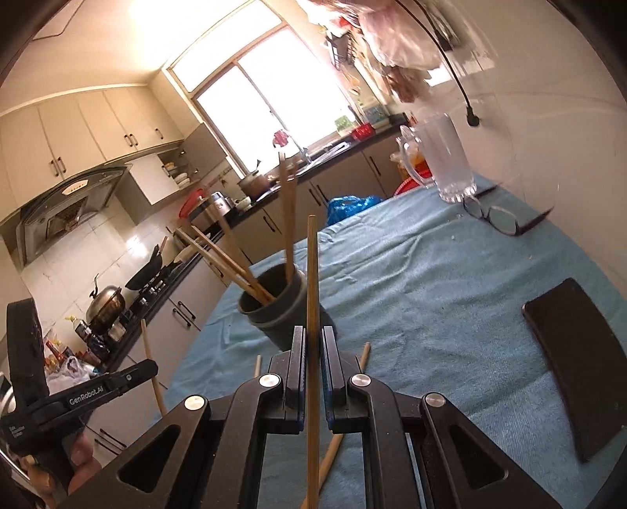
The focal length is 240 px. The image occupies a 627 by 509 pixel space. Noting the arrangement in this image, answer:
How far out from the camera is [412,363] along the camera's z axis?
0.200 meters

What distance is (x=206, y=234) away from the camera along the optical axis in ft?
5.508

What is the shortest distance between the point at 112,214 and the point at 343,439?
200.7 centimetres

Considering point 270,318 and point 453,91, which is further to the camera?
point 453,91

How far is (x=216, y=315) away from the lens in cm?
55.8

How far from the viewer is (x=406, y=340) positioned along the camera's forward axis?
226mm

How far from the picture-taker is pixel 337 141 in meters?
1.669

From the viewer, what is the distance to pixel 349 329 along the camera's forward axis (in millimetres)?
287

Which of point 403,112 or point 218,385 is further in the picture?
point 403,112

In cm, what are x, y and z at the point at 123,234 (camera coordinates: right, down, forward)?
(-140.2, -27.1, 140.6)

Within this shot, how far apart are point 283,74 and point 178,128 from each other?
108.8 centimetres

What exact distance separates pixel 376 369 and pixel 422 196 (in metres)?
0.388

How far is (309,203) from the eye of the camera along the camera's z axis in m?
1.492

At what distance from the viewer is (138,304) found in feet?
3.847

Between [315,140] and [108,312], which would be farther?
[315,140]

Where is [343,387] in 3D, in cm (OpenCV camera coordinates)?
(1.2, 4.1, 7.6)

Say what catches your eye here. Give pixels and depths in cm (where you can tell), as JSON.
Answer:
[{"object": "dark grey perforated holder", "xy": [282, 309], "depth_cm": 23.8}, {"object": "glass jug", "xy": [447, 165]}]

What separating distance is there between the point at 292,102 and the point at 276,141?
1.515ft
